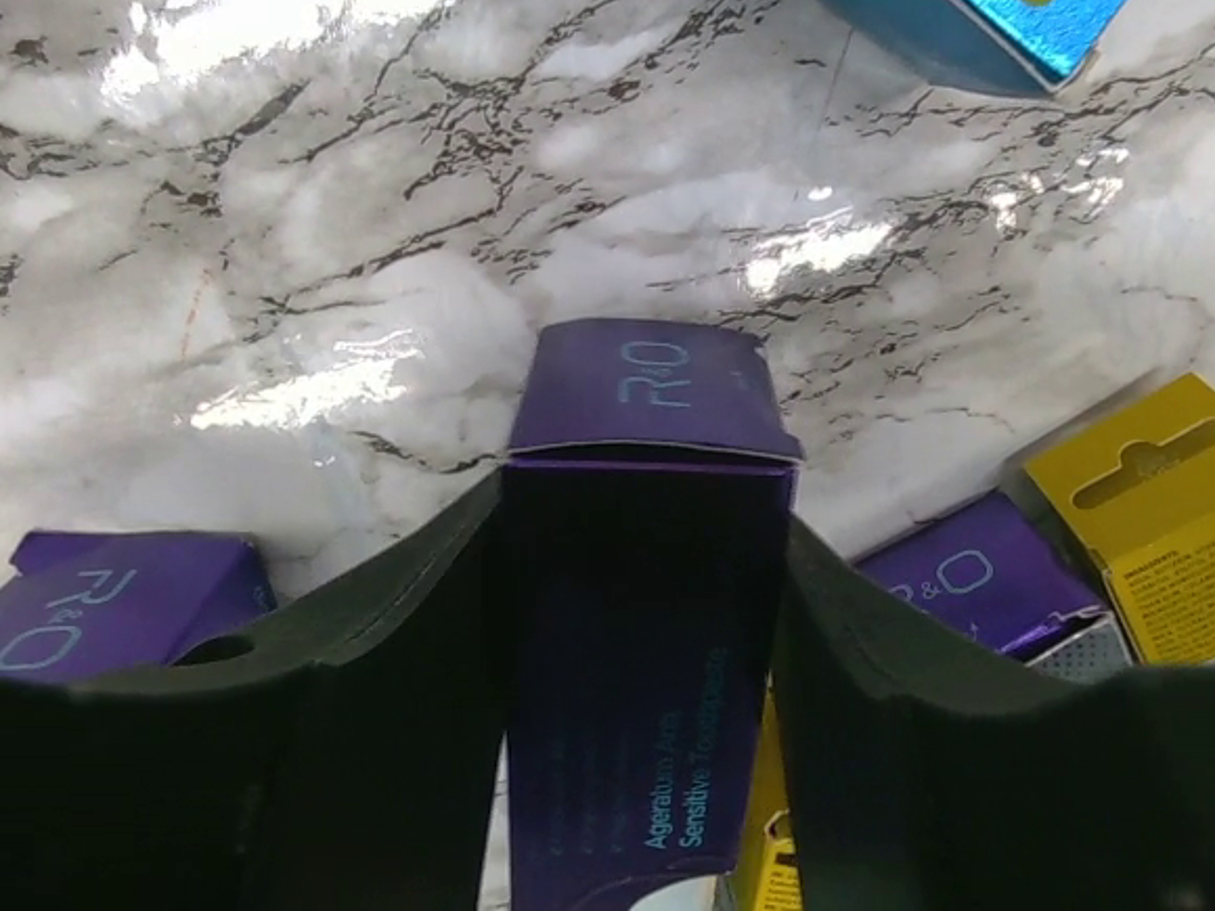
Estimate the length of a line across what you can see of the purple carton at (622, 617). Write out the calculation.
Actual span ≈ 3.6 cm
Endpoints: (520, 611), (771, 627)
Span in pixels = √((771 - 520)² + (627 - 611)²) = 252 px
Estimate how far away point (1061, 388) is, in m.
0.16
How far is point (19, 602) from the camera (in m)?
0.14
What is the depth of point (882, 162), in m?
0.14
